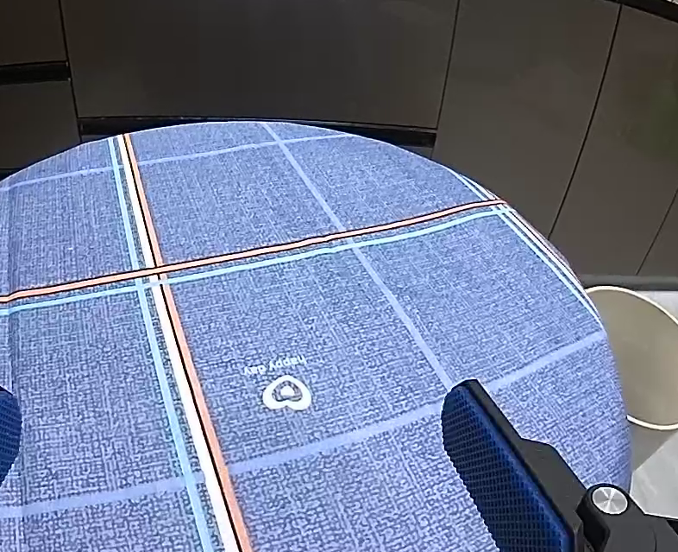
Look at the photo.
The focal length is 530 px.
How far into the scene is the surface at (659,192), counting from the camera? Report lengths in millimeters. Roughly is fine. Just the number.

1110

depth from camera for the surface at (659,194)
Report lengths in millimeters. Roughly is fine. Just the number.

1113

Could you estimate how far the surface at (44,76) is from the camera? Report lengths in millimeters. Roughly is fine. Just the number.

813

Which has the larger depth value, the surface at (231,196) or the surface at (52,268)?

surface at (231,196)

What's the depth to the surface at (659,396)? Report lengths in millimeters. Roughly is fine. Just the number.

555

